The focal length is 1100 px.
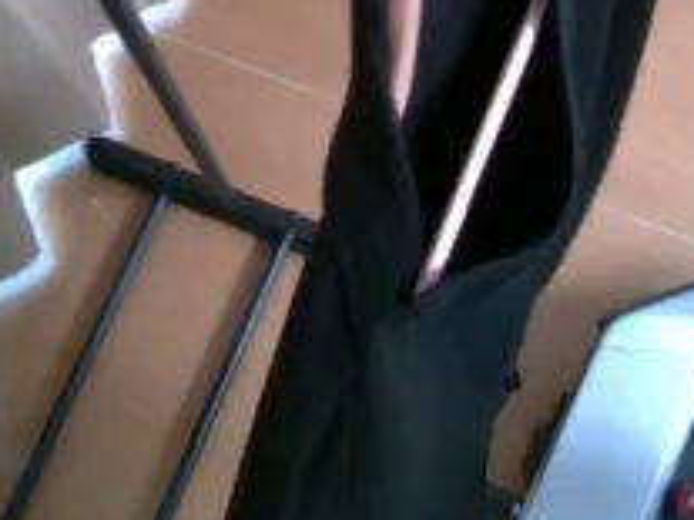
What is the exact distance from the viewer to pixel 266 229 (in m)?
1.33

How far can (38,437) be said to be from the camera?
4.291 feet

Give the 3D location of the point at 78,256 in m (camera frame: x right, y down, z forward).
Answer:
(-0.340, -0.005, 1.361)

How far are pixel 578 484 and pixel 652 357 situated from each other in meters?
0.14

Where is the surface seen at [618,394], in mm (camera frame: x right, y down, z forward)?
(244, 120, 1020)

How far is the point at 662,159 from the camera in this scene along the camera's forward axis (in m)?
1.35

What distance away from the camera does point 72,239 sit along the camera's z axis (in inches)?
53.80

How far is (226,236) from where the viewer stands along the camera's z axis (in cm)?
135.9

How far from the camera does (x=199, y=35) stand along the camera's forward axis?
142.8 cm

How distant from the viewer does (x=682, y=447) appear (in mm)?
1016

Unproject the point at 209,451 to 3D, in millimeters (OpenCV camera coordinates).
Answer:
(-164, 221, 1294)

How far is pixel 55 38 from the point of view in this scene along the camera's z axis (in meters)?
1.16

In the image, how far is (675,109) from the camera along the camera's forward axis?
1.37 meters
